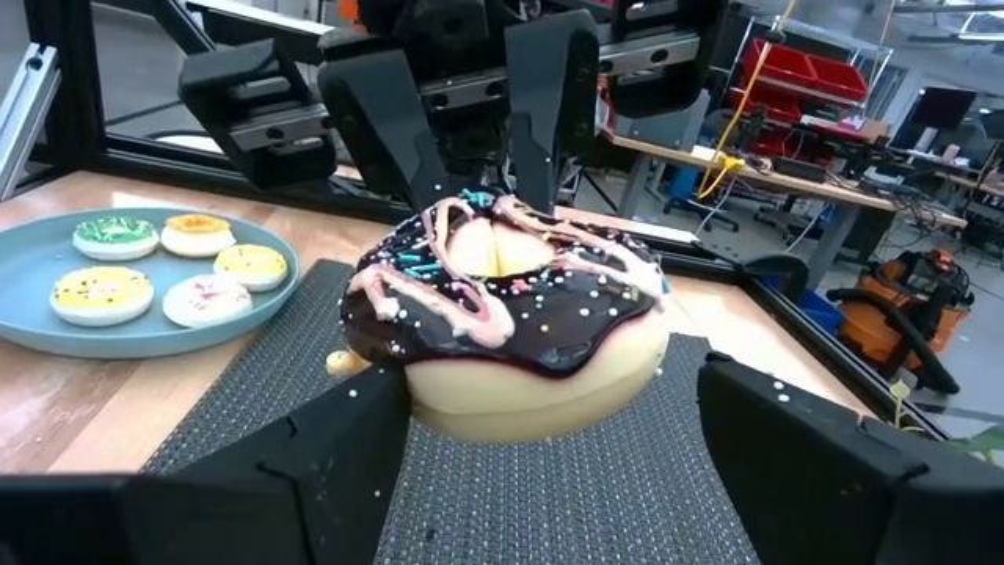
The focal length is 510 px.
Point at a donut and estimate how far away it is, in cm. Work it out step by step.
Location: (504, 298)
Opposite edges: (355, 274), (654, 373)
Span in the image = √((654 - 355)² + (373 - 274)²) = 315 px
True span ≈ 6.5 cm
Distance from the camera = focal length · true span / span in the image = 510 · 6.5 / 315 = 10.5 cm
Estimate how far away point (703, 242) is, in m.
0.661
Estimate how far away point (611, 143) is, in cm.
221.8
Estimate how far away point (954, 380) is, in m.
2.325
